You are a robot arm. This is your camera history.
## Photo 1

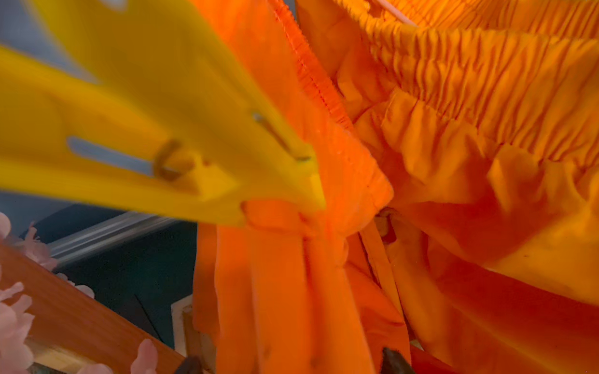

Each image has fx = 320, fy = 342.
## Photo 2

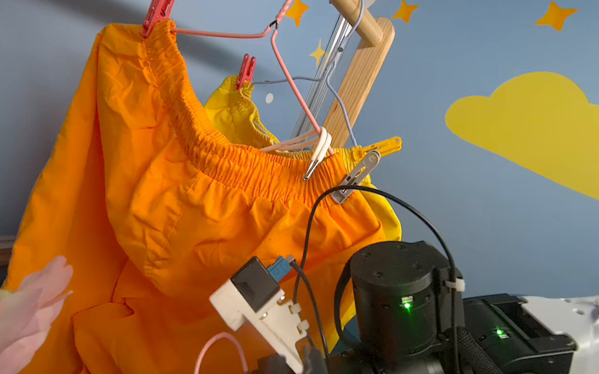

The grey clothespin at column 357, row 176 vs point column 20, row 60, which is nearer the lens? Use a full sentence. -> Between the grey clothespin at column 357, row 176 and point column 20, row 60, the lens is nearest to the grey clothespin at column 357, row 176.
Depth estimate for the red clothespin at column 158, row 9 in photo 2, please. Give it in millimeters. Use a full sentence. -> The red clothespin at column 158, row 9 in photo 2 lies at roughly 329 mm from the camera.
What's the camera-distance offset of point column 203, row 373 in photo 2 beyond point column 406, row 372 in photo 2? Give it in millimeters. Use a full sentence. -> Measured from the camera, point column 203, row 373 in photo 2 sits behind point column 406, row 372 in photo 2 by 118 mm.
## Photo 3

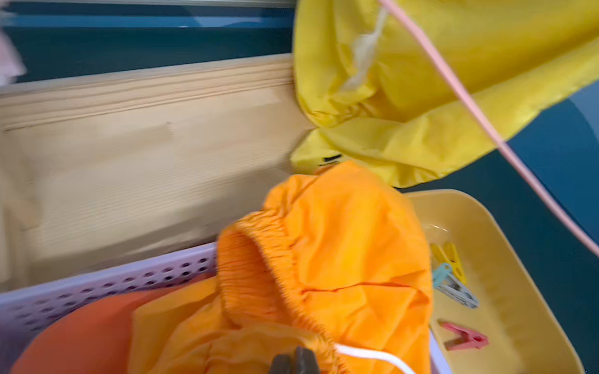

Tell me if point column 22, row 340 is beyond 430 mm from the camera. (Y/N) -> N
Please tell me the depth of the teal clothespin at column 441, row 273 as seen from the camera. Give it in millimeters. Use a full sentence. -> From the lens, the teal clothespin at column 441, row 273 is about 407 mm away.
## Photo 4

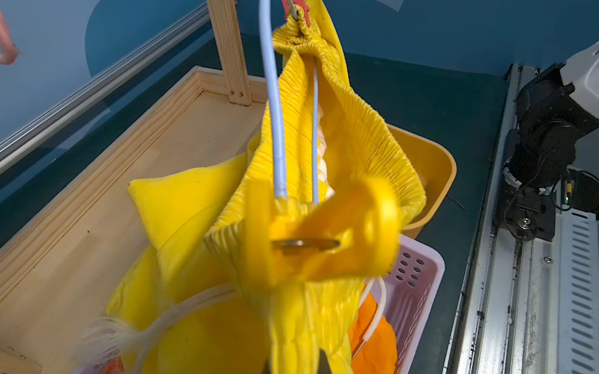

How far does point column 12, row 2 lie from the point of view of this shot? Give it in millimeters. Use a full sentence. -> The image puts point column 12, row 2 at a depth of 475 mm.
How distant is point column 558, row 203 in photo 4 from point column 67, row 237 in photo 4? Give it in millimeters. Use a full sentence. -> The direct distance between point column 67, row 237 in photo 4 and point column 558, row 203 in photo 4 works out to 696 mm.
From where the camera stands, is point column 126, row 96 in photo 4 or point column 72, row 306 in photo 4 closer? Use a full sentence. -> Of point column 126, row 96 in photo 4 and point column 72, row 306 in photo 4, the shallower in depth is point column 72, row 306 in photo 4.
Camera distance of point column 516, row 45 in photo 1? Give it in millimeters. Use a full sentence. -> Measured from the camera, point column 516, row 45 in photo 1 is 124 mm away.
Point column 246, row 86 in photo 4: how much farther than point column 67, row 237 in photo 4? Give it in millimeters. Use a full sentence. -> Taking point column 67, row 237 in photo 4 as the reference, point column 246, row 86 in photo 4 is farther away by 156 mm.
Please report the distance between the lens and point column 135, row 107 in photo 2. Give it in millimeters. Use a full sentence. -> Point column 135, row 107 in photo 2 appears at a camera distance of 336 mm.
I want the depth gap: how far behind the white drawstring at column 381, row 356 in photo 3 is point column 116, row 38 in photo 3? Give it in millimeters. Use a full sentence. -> The depth gap between the white drawstring at column 381, row 356 in photo 3 and the farther point column 116, row 38 in photo 3 is 223 mm.
